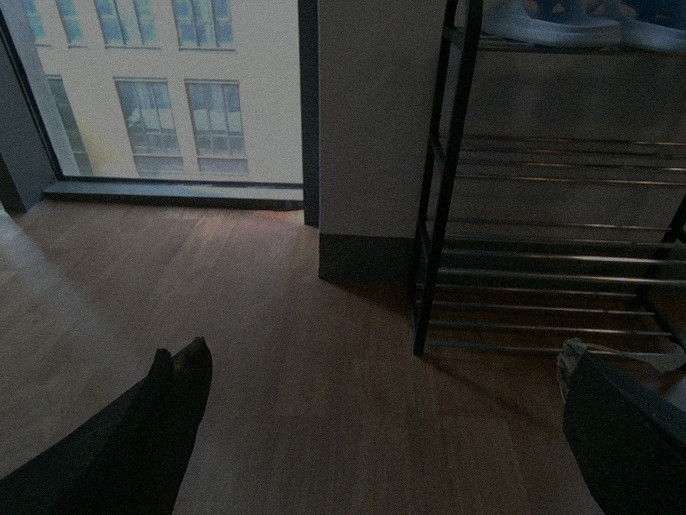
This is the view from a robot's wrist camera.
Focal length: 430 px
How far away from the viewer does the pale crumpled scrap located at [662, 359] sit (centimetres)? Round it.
In camera coordinates, the pale crumpled scrap located at [662, 359] has a depth of 75 centimeters.
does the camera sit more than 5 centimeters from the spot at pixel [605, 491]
Yes.
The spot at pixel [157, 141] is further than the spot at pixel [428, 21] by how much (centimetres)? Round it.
The front-to-back separation from the spot at pixel [428, 21] back to the spot at pixel [157, 141] is 68 centimeters.
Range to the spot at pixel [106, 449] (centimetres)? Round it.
From where the picture was taken, the spot at pixel [106, 449] is about 6 centimeters away.
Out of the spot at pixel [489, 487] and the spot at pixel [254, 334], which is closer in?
Between the spot at pixel [489, 487] and the spot at pixel [254, 334], the lens is nearest to the spot at pixel [489, 487].
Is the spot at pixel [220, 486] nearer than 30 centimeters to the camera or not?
No.
